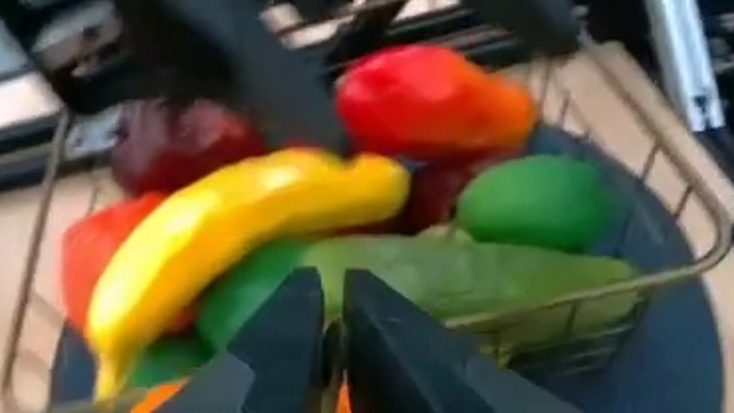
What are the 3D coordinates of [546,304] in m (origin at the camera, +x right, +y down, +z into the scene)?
(0.061, 0.034, 0.232)

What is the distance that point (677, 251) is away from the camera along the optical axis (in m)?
0.377

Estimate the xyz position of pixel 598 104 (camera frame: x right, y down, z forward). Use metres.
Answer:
(0.158, -0.071, 0.469)

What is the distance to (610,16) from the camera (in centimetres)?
49.5

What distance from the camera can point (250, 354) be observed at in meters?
0.073

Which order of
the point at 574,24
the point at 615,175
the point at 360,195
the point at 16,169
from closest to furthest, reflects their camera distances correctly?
the point at 574,24
the point at 360,195
the point at 615,175
the point at 16,169

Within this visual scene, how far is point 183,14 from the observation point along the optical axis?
148mm

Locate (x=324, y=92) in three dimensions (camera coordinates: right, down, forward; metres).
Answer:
(-0.010, -0.025, 0.139)

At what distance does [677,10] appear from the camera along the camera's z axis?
1.434ft

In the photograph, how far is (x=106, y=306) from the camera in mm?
233

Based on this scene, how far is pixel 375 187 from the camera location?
0.296 meters

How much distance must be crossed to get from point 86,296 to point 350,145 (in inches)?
7.01

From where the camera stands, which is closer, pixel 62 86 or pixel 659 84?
pixel 62 86

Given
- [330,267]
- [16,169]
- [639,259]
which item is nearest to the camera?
[330,267]

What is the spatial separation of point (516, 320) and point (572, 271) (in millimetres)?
33

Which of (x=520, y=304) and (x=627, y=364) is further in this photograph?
(x=627, y=364)

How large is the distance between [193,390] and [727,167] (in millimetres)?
421

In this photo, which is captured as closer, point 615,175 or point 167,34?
point 167,34

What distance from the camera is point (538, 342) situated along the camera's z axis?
281 mm

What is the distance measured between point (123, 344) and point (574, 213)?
195 mm

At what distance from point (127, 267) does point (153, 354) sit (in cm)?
5.9

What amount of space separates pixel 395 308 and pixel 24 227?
0.487 meters

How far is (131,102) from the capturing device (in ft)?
0.641
